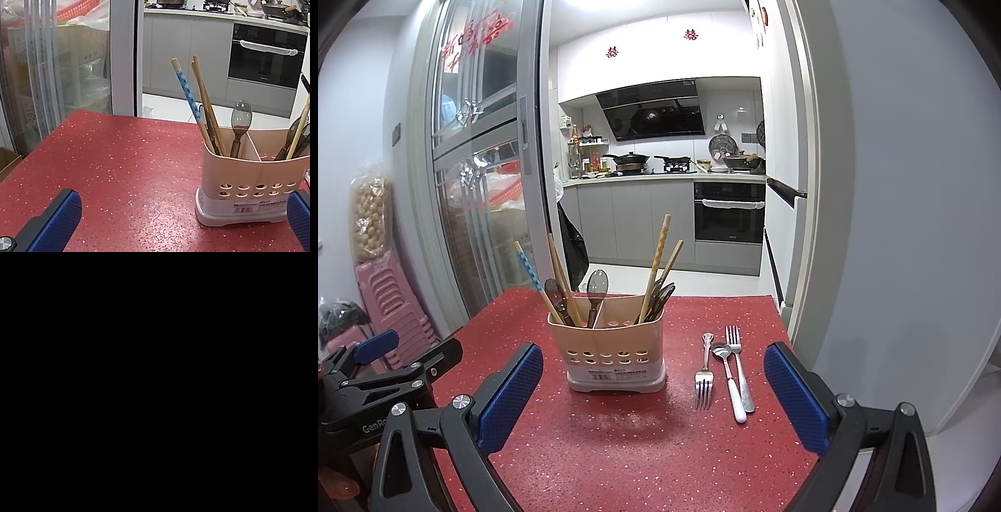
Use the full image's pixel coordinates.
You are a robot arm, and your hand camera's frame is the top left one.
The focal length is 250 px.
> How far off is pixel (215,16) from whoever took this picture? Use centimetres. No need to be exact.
Around 176cm.
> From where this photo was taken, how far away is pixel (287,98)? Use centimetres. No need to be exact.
Pixel (287,98) sits about 183cm away.
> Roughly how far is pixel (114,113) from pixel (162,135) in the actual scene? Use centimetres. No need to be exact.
Approximately 19cm.
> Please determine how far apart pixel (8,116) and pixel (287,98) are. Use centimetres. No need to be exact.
About 197cm apart.
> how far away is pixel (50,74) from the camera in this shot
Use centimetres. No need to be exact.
Looks like 77cm.
